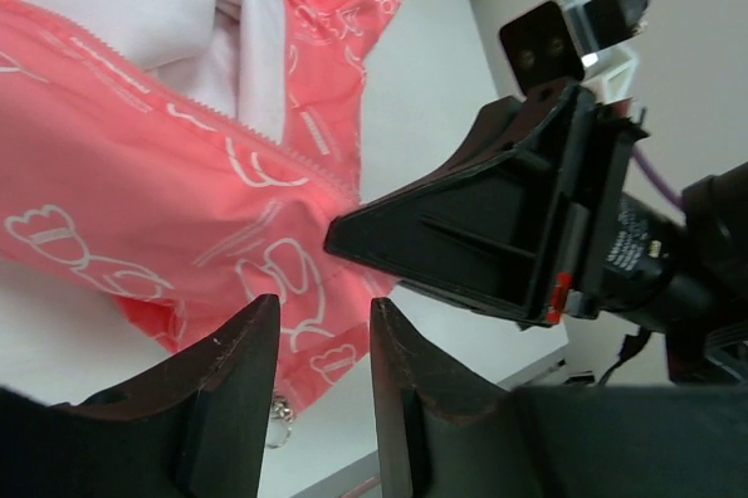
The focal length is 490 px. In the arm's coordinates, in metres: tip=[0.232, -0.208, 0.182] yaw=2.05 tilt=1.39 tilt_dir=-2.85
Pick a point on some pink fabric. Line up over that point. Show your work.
Pink fabric: pixel (87, 172)
Going straight down, the gripper lands at: (103, 373)
Offset right in the picture ~ -0.059 m
Offset up in the picture ~ 0.045 m
Picture right, in the arm's axes = (cos(yaw), sin(yaw)) = (cos(2.05), sin(2.05)) = (-0.461, 0.887)
Picture up, in the arm's axes = (-sin(yaw), cos(yaw)) = (-0.887, -0.461)
Move = offset right * picture right + offset up * picture up = -0.059 * (-0.461, 0.887) + 0.045 * (-0.887, -0.461) = (-0.013, -0.073) m
New position = tip + move = (0.232, -0.208) + (-0.013, -0.073) = (0.219, -0.281) m
Length of the move = sqrt((-0.013)**2 + (-0.073)**2) = 0.074 m
Lined up before moving (within 0.02 m)? 0.074 >= 0.02, so no
